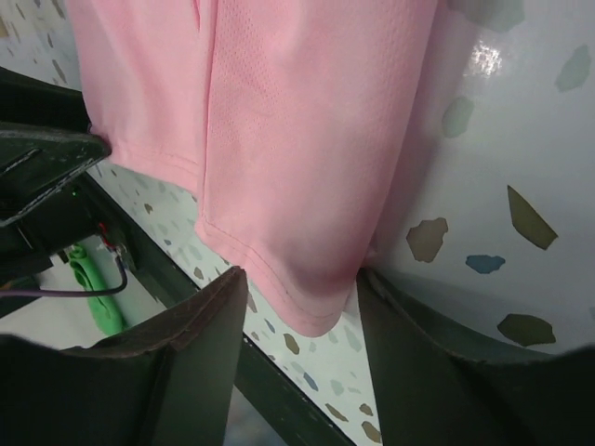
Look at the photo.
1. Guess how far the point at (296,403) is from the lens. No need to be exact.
0.28m.
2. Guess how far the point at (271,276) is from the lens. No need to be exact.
0.16m.
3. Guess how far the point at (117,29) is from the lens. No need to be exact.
0.18m.
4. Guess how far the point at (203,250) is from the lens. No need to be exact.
0.27m.
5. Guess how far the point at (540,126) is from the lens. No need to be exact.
0.08m.
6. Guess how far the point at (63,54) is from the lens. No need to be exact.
0.28m.
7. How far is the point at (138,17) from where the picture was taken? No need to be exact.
0.17m.
